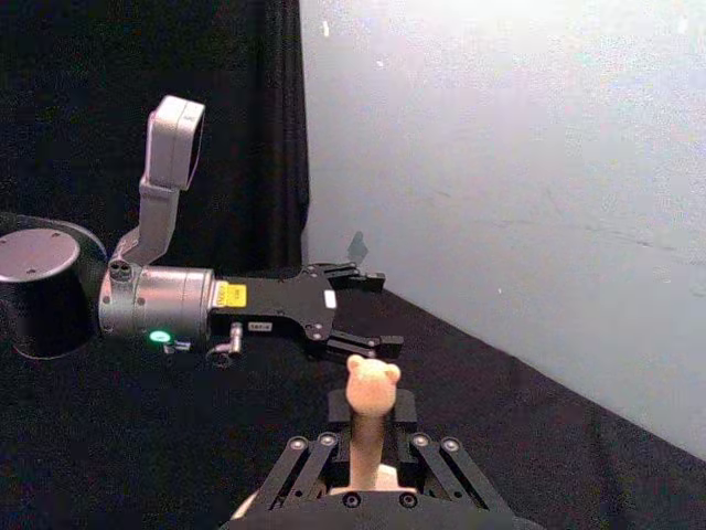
**Is the camera more than 0.5 m away from point column 252, row 423? Yes or no?**
no

**What's the camera's distance to point column 34, row 186?**
around 0.787 m

**Camera distance of point column 639, row 329?**
around 0.418 m

**So which is further, point column 678, row 130 or point column 241, row 370?**
point column 241, row 370

**Determine whether point column 174, row 395 is positioned at a distance of less than 0.9 m from the camera. Yes or no?**
yes

**How distant is point column 440, row 297 from point column 174, row 395?**
around 0.388 m

